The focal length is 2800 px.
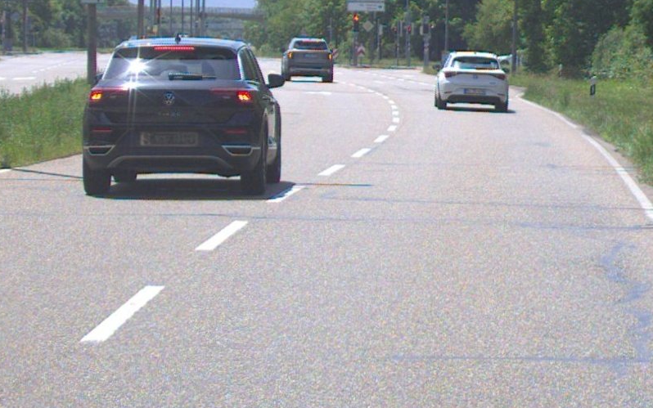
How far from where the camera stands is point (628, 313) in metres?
15.8

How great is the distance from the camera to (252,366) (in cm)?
1302

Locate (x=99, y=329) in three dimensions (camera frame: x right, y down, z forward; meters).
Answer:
(-1.18, 0.65, 14.72)

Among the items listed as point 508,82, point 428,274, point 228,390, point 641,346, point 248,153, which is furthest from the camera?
point 508,82

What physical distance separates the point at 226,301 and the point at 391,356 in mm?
3004

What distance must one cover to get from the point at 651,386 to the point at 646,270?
6457mm

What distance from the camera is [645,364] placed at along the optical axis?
13341 mm

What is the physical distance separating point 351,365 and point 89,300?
358 cm

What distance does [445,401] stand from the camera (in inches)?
466

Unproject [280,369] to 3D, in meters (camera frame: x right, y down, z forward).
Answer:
(-0.21, 0.76, 13.05)

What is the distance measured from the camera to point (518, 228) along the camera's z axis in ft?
74.7

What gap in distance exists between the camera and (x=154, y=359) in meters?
13.3

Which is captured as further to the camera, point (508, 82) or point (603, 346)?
point (508, 82)

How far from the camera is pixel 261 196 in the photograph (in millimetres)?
26560

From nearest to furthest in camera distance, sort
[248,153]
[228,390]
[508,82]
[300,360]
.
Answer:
1. [228,390]
2. [300,360]
3. [248,153]
4. [508,82]

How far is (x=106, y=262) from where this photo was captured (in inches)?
744

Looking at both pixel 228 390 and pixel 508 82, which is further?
pixel 508 82

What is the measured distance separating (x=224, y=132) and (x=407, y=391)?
14.1 meters

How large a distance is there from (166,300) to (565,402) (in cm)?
489

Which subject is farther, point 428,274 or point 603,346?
point 428,274

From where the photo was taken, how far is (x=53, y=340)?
1409cm

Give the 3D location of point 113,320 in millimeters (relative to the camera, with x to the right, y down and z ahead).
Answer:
(-1136, 617, 15119)

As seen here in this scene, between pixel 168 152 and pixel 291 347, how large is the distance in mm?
12463
